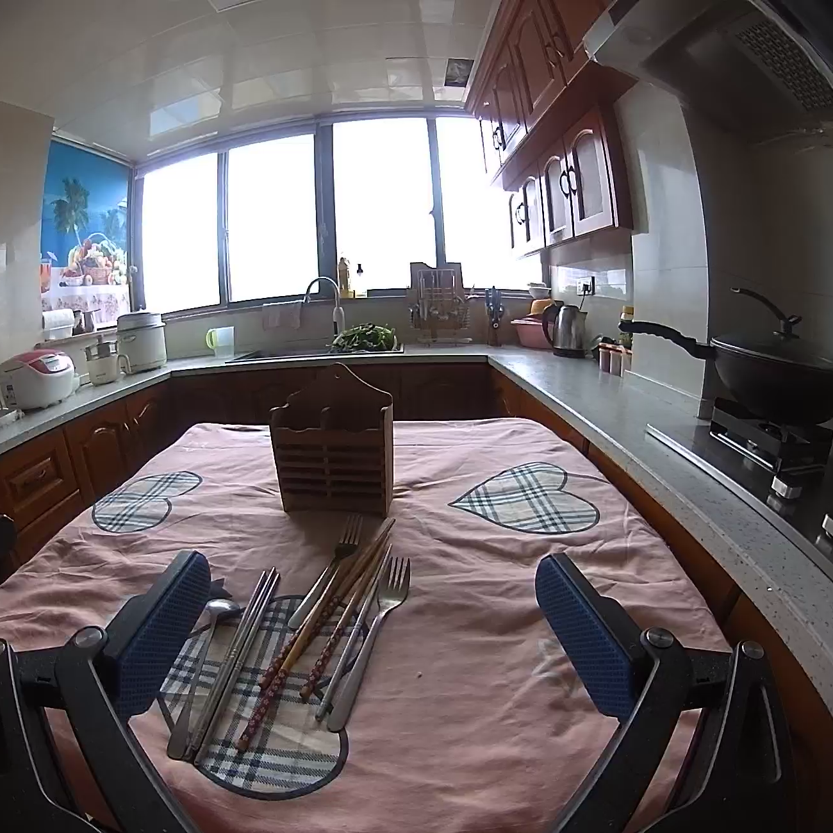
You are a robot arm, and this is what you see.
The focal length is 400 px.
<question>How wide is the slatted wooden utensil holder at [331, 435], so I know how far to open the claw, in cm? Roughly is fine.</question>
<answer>About 15 cm</answer>
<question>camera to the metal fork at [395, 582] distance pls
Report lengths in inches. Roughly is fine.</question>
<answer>About 14 in</answer>
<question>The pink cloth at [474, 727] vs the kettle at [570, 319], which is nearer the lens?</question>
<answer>The pink cloth</answer>
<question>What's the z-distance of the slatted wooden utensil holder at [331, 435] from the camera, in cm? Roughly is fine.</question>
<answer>About 48 cm</answer>
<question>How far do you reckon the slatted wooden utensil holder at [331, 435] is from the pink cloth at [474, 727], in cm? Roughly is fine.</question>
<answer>About 36 cm</answer>
